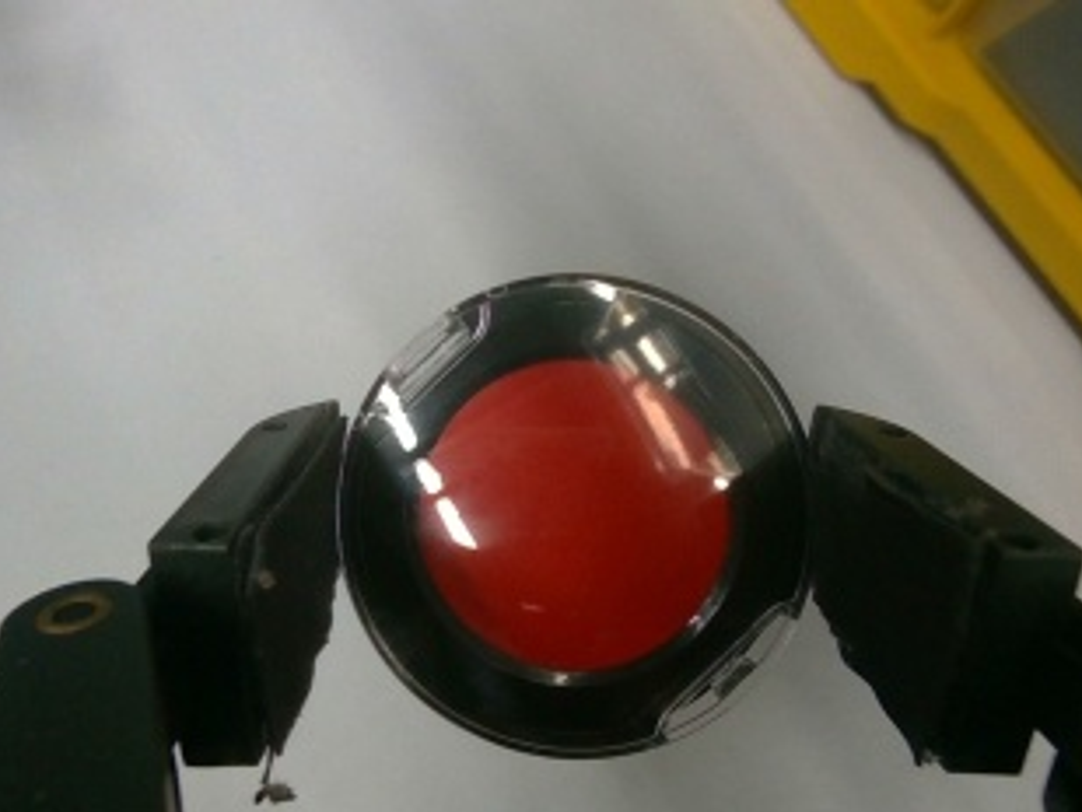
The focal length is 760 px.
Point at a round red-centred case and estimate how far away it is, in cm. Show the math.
Position in the image: (579, 516)
Opposite edges: (572, 278), (572, 754)
Apparent span = 754 − 278 = 476 px
Real span ≈ 5.4 cm
Distance from the camera = focal length × real span ÷ apparent span = 760 × 5.4 ÷ 476 = 8.6 cm
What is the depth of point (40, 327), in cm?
21.5
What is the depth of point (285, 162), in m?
0.23
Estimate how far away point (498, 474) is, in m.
0.09
